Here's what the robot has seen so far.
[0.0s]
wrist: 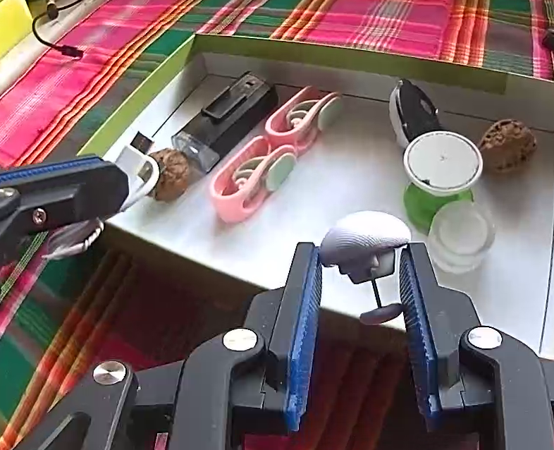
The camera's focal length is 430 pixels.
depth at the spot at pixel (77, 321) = 206 millimetres
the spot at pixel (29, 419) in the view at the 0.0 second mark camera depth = 177 millimetres
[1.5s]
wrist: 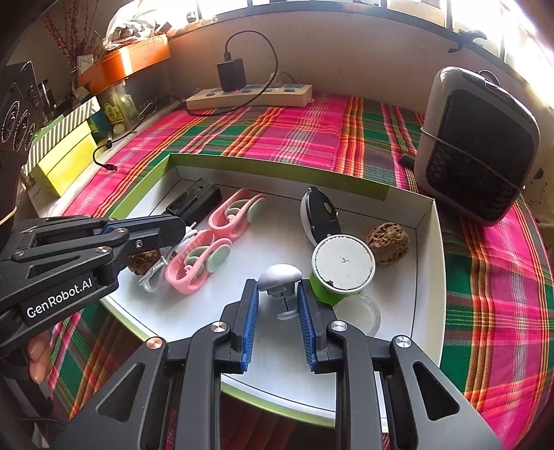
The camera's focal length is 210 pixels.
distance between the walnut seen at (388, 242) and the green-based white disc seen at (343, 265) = 36 millimetres
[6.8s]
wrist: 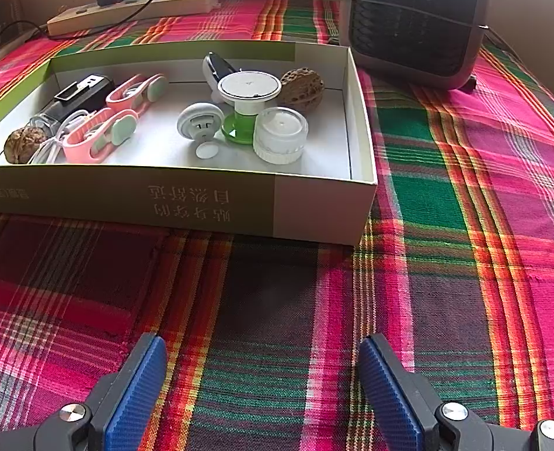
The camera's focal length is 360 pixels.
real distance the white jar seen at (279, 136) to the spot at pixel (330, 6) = 398 millimetres
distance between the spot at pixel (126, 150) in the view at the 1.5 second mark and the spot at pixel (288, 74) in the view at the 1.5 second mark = 364 millimetres
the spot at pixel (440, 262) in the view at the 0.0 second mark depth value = 175 millimetres
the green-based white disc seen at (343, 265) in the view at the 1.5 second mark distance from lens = 104 millimetres
